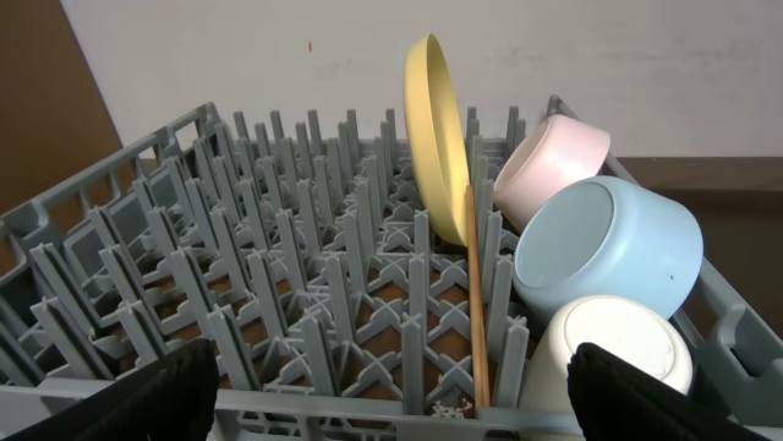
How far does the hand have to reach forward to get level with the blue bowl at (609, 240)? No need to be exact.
Approx. 12 cm.

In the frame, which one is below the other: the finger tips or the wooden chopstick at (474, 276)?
In the frame, the finger tips are below the wooden chopstick at (474, 276).

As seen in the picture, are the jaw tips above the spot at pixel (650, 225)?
No.

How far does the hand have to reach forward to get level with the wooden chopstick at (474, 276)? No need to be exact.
Approx. 18 cm.

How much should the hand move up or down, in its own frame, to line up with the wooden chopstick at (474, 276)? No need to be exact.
It's 10 cm down in the gripper's frame.

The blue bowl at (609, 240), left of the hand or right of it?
For the blue bowl at (609, 240), it's right.

